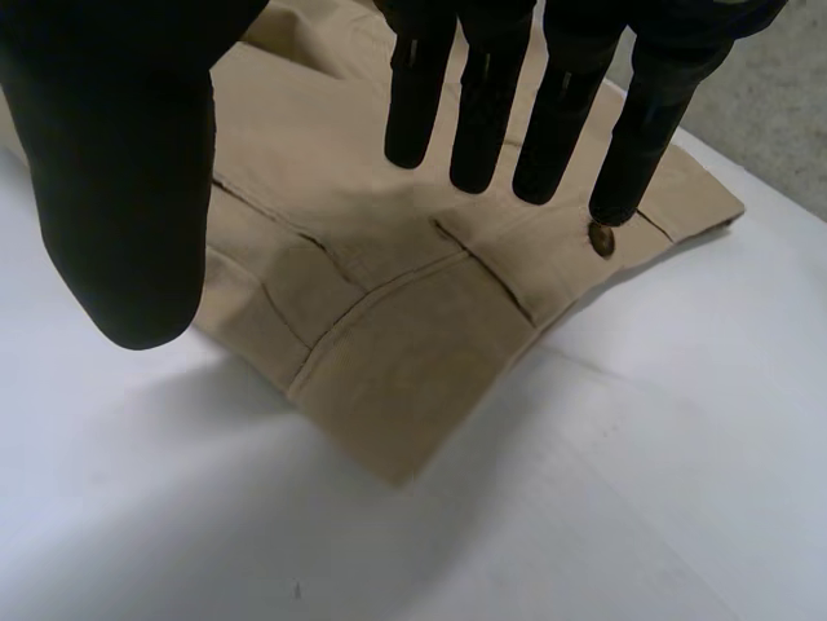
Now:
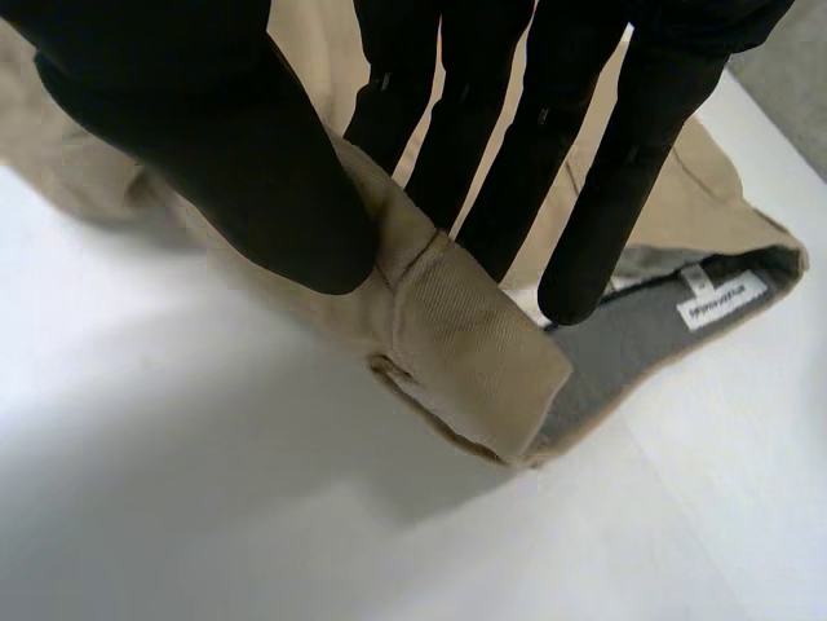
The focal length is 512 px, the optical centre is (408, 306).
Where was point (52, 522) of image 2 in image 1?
out of view
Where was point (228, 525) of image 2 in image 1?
out of view
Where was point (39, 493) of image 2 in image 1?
out of view
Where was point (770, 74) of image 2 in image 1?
[696, 105]
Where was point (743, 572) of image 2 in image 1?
out of view
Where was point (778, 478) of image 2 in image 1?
out of view
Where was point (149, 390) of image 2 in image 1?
out of view
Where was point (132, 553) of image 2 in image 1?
out of view
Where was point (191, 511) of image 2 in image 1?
out of view
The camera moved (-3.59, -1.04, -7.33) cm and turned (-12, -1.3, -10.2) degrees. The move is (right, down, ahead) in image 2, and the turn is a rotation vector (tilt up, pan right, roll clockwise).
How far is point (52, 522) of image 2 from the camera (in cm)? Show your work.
Same point in image 1: out of view, so can't triangulate
Estimated depth ~ 13.4 cm
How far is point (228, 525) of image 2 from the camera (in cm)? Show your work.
Same point in image 1: out of view, so can't triangulate
Estimated depth ~ 14.9 cm
